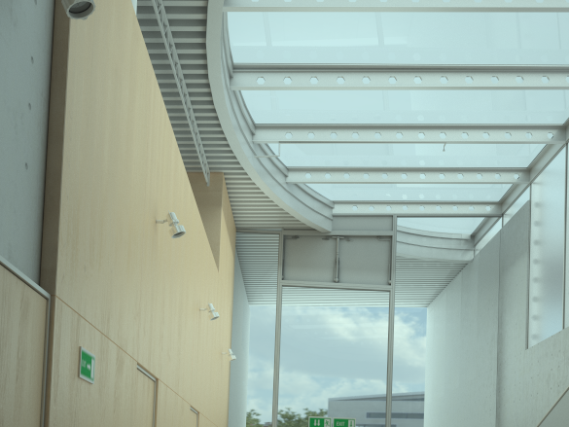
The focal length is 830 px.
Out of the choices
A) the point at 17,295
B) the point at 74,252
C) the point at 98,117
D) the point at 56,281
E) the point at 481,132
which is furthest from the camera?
the point at 481,132

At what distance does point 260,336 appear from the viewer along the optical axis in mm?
14428

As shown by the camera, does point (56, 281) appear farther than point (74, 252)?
No

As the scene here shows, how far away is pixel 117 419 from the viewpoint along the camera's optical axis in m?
4.92

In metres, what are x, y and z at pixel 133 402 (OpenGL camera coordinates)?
(-1.01, -1.23, -5.44)

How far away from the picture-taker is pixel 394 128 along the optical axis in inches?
468

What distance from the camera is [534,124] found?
1183cm

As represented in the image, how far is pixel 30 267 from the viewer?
361cm

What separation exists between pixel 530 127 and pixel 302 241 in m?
4.69

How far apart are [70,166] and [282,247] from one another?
35.9 ft

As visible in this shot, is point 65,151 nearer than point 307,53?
Yes

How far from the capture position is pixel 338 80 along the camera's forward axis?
1056cm

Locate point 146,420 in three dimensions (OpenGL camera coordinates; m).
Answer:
(-1.04, -1.52, -6.09)

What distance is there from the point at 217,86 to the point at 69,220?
5.57m

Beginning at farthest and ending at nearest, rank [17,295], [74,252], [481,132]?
[481,132] → [74,252] → [17,295]

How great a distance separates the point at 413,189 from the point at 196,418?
6.60 m

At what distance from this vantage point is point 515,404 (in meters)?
12.8

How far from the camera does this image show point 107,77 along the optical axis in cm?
483

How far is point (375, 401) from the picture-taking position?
1407 cm

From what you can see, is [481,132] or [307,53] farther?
[481,132]

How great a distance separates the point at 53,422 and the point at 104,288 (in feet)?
3.84

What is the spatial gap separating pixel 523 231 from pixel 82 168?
10421 millimetres

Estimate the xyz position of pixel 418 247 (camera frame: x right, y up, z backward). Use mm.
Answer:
(2380, -590, -14933)
